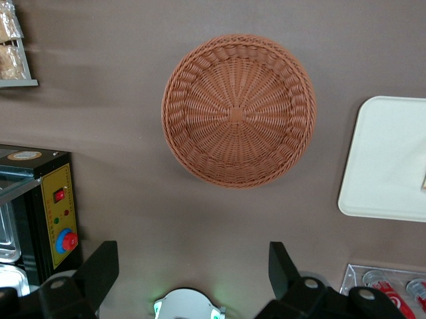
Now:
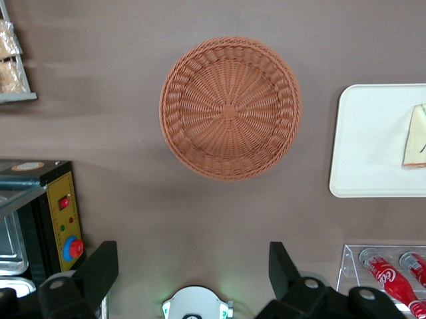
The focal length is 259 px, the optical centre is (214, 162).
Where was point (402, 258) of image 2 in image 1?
[409, 285]
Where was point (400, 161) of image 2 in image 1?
[419, 183]
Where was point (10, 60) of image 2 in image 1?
[12, 44]
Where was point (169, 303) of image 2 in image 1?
[161, 302]
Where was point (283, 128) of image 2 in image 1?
[293, 138]
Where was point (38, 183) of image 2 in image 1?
[31, 175]
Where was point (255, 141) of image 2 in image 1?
[262, 148]
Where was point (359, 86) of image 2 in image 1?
[382, 97]
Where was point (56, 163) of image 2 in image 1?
[54, 154]
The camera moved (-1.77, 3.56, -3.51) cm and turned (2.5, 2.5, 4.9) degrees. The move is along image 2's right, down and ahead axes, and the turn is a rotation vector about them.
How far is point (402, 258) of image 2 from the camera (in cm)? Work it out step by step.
Match in image 1: (409, 285)
Lens distortion: small
Without the rotation = (409, 285) rotated by (-2.5, -2.5, -4.9) degrees = (406, 278)
Parallax in y = 278 - 258 = 20 px
Pixels from centre = 278 - 162 = 116 px
Depth = (focal length · move down - pixels from centre · move ahead) / parallax = (259 · 3.56 - 116 · (-3.51)) / 20 = (922.04 - (-407.16)) / 20 = 1329.2 / 20 = 66.5 cm
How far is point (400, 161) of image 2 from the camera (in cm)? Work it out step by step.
Match in image 1: (419, 183)
Lens distortion: small
Without the rotation = (419, 183) rotated by (-2.5, -2.5, -4.9) degrees = (403, 177)
Parallax in y = 177 - 161 = 16 px
Pixels from centre = 177 - 162 = 15 px
Depth = (focal length · move down - pixels from centre · move ahead) / parallax = (259 · 3.56 - 15 · (-3.51)) / 16 = (922.04 - (-52.65)) / 16 = 974.69 / 16 = 60.9 cm
